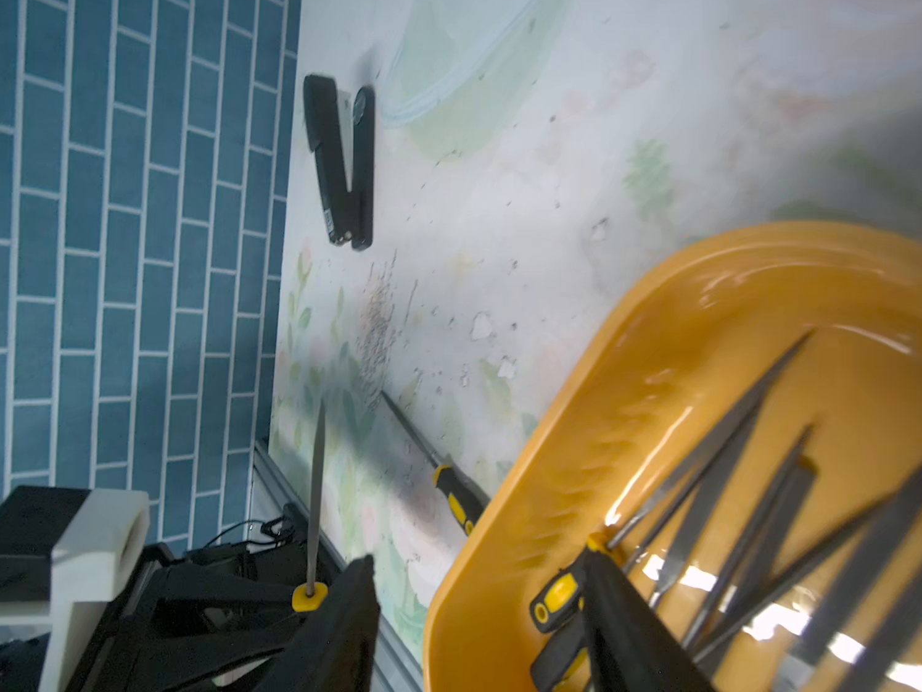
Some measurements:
Measure how far the black-and-yellow handle at (469, 505) is from the gripper's fingertips. Reply in plain English.

Straight-line range from the fingertips to the black-and-yellow handle at (469, 505): 182 mm.

